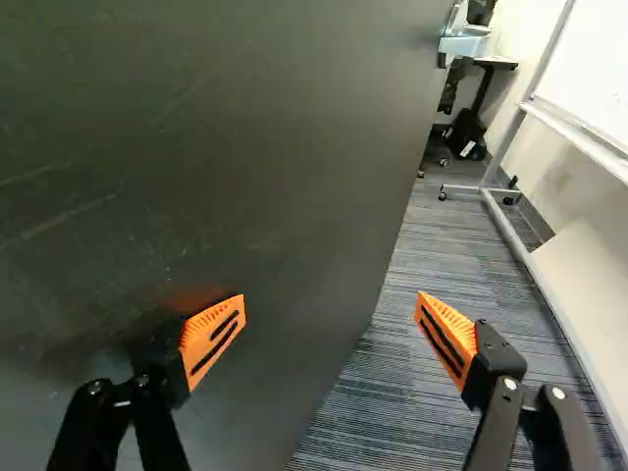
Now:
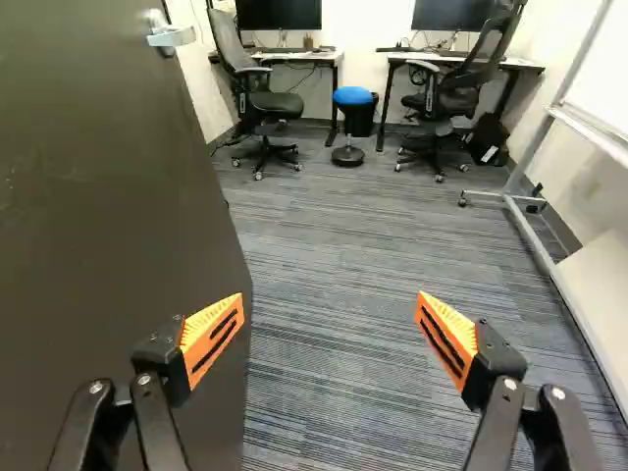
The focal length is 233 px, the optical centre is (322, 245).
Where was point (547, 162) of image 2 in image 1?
[520, 155]
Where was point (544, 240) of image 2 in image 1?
[519, 230]
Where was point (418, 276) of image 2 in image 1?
[400, 269]
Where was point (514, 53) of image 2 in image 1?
[488, 50]
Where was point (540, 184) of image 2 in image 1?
[515, 177]
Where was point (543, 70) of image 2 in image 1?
[516, 65]
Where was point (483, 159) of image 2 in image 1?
[462, 154]
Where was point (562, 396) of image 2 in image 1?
on the gripper
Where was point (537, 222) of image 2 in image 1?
[512, 213]
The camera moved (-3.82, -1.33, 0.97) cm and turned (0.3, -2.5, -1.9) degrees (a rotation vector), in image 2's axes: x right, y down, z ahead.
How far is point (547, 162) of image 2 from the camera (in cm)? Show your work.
Match in image 1: (520, 155)
Lens distortion: small
Corrected for the turn = (520, 155) rotated by (-0.3, 2.5, 1.9) degrees = (541, 160)
Shift in x = 541 - 547 = -6 px, too small to triangulate
Depth ~ 165.0 cm
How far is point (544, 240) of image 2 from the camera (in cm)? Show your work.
Match in image 1: (519, 230)
Lens distortion: small
Corrected for the turn = (519, 230) rotated by (-0.3, 2.5, 1.9) degrees = (537, 238)
Shift in x = 537 - 544 = -7 px, too small to triangulate
Depth ~ 144.5 cm
